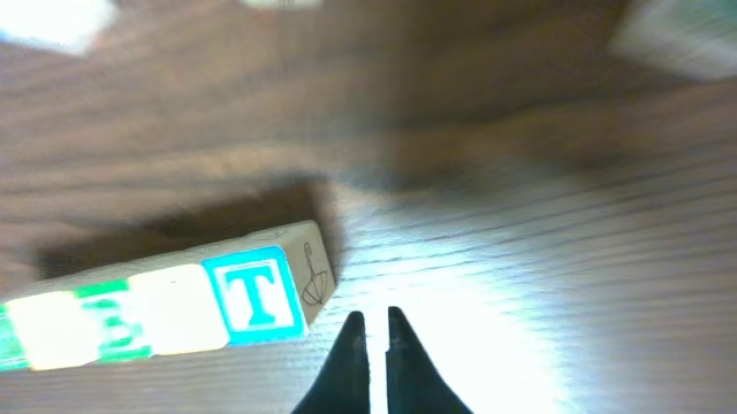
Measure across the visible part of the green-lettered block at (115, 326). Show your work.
True size ≈ 3.0 cm
Edge pixels: (99, 284), (128, 359)
Size in the image = √((128 - 99)² + (359 - 284)²) = 80 px
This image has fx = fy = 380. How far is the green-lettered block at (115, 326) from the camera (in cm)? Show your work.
Distance = focal length · true size / size in the image = 380 · 3.0 / 80 = 14.2 cm
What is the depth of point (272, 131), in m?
0.14
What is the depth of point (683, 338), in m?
0.12
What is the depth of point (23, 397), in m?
0.20
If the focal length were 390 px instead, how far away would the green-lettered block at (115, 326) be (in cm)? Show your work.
Distance = focal length · true size / size in the image = 390 · 3.0 / 80 = 14.6 cm
